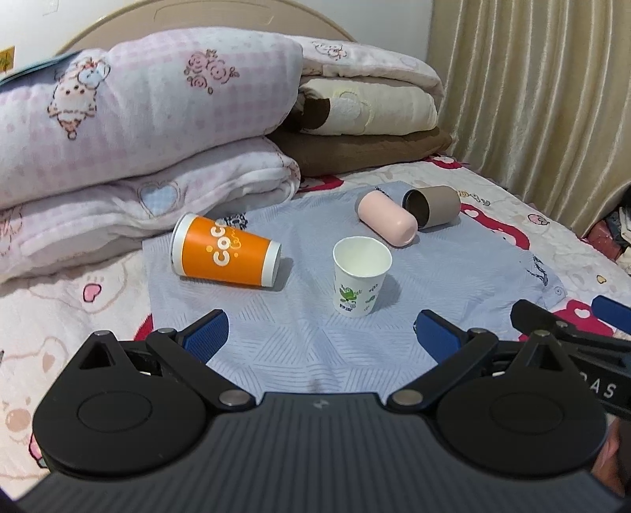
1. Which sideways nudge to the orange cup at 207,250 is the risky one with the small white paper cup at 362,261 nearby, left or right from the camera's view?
Right
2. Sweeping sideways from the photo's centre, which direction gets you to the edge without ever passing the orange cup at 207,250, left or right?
Right
